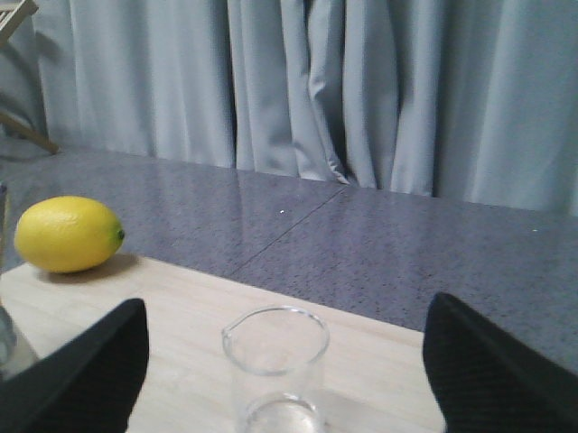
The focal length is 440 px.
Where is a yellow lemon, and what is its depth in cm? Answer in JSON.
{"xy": [67, 234], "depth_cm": 35.2}
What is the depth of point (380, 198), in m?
0.592
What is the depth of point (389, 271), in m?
0.408
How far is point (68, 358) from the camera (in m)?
0.083
